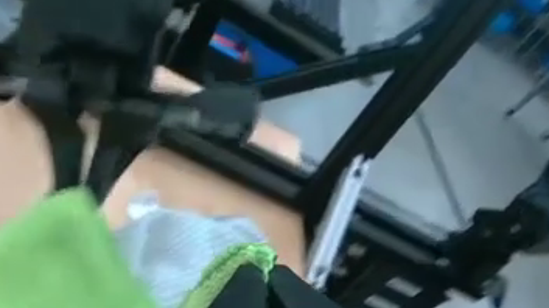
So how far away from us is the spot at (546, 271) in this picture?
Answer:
3182 millimetres
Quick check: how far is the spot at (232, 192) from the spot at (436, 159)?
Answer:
2964 millimetres
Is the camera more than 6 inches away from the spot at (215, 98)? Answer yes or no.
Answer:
yes
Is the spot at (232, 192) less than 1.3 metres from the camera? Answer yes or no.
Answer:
yes
